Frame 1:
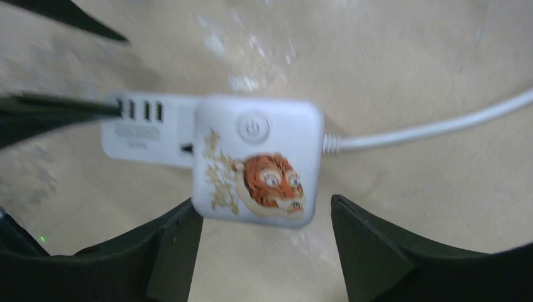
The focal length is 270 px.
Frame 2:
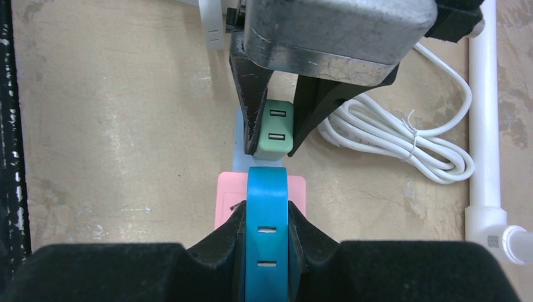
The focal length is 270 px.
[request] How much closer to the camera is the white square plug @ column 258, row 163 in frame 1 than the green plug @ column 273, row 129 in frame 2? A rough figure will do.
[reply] 3 in
